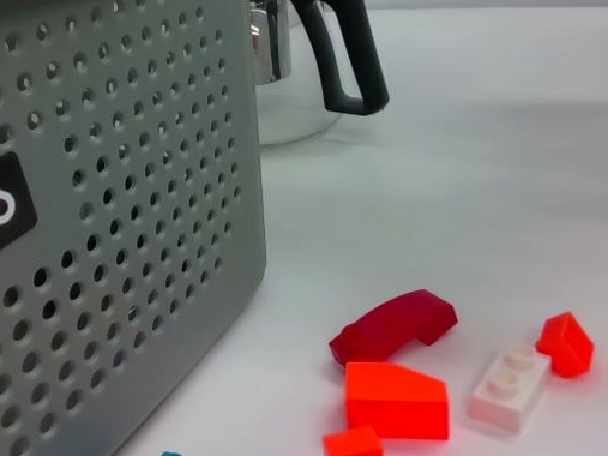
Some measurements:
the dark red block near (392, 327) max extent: 0.051 m
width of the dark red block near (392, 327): 0.018 m
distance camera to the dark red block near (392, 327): 0.272 m
